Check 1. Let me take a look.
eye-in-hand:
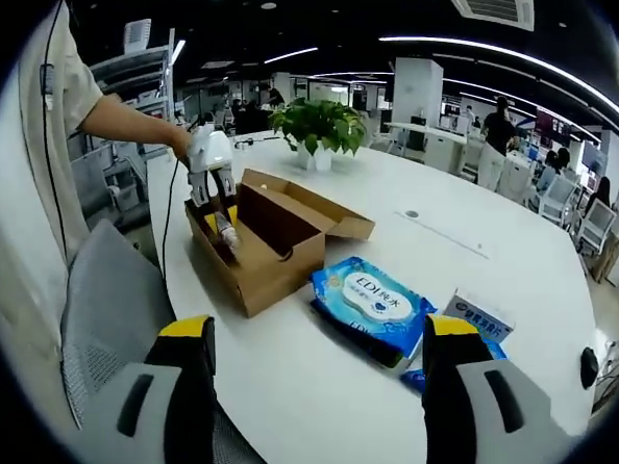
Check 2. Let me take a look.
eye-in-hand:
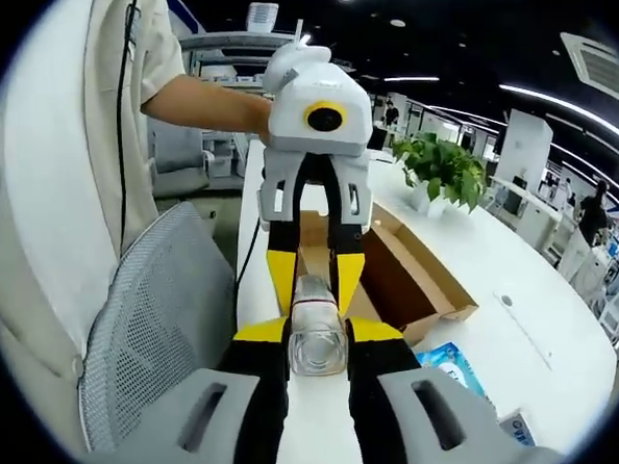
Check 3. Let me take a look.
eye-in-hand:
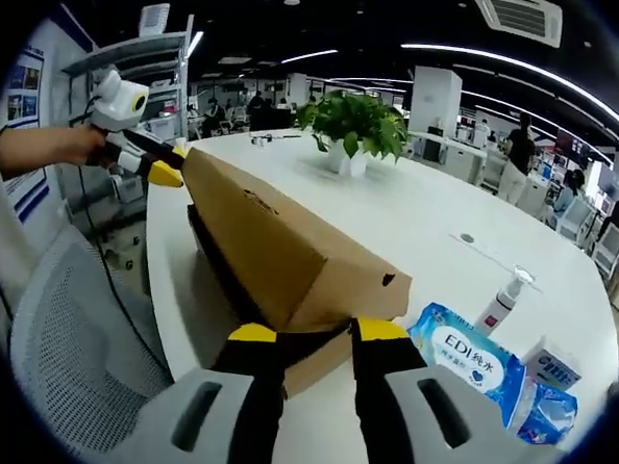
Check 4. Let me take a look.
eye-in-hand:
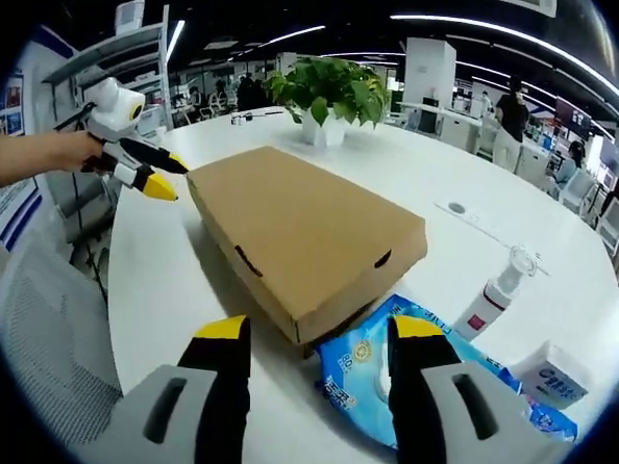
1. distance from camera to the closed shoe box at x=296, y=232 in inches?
About 7.1 in.
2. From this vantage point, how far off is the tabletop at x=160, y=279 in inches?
About 9.8 in.
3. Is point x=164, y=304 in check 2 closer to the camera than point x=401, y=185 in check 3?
Yes.
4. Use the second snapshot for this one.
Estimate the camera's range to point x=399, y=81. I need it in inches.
About 185.1 in.
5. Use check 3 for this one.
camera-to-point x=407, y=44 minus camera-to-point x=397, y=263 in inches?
About 94.7 in.
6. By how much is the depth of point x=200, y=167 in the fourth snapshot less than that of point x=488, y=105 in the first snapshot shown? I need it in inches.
134.2 in.
